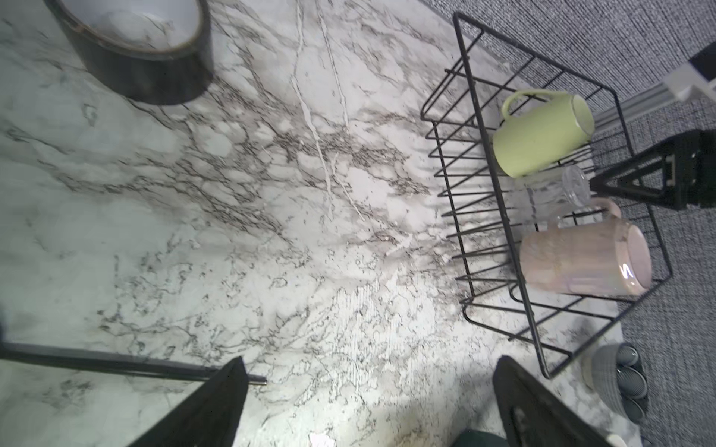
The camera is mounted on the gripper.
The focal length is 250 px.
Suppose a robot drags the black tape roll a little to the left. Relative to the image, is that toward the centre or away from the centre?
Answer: away from the centre
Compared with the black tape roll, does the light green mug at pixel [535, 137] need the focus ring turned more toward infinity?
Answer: yes
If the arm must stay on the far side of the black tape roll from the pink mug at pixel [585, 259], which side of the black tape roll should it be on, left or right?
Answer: left
